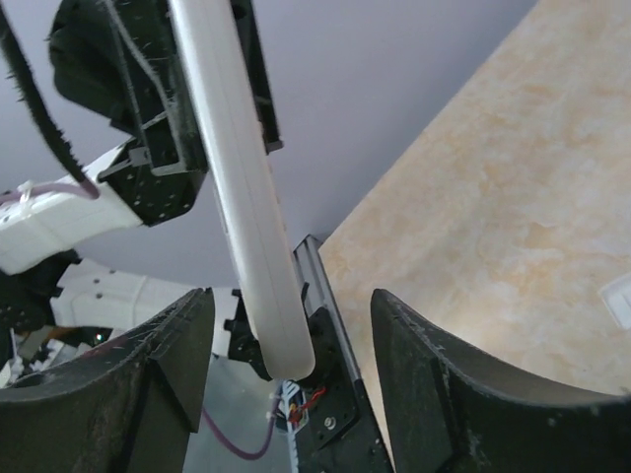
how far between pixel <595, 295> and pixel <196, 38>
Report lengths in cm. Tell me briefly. Best guess: 35.0 centimetres.
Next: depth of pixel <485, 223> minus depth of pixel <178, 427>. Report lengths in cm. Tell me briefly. My estimate is 37.0 centimetres.
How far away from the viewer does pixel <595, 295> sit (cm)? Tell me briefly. I'd say 33.9 centimetres.
